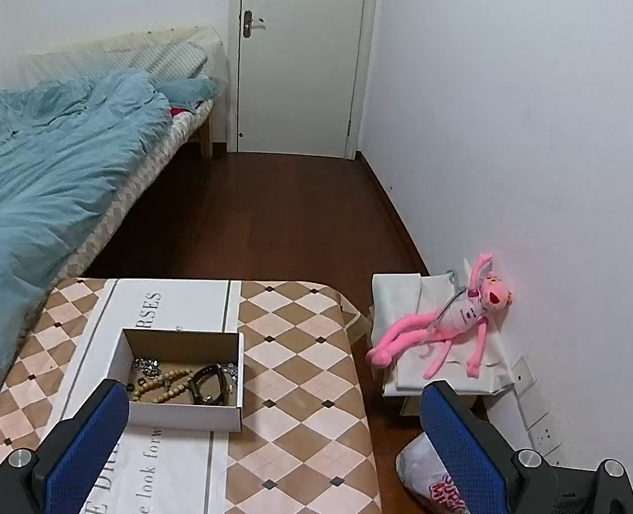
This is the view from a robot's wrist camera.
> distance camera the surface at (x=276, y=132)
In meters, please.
2.364 meters
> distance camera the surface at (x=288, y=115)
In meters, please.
2.303 meters
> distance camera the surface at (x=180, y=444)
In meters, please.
0.376 meters
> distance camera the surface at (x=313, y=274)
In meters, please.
1.424 meters
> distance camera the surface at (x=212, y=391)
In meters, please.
0.448 meters
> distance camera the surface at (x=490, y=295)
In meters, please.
0.810 meters
